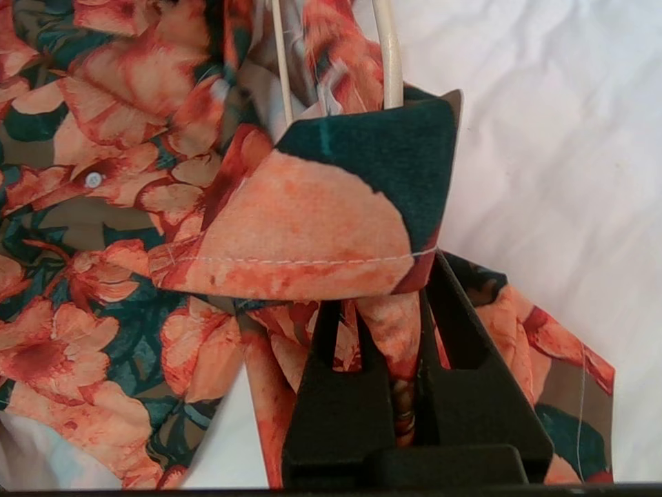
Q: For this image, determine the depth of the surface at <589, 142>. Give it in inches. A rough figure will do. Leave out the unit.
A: 11
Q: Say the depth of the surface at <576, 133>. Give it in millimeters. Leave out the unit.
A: 276
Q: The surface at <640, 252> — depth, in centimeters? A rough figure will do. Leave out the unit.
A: 25
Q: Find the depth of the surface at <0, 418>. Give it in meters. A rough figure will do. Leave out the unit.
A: 0.34
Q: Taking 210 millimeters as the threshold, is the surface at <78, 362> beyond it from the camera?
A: yes
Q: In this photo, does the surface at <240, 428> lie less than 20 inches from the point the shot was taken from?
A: yes
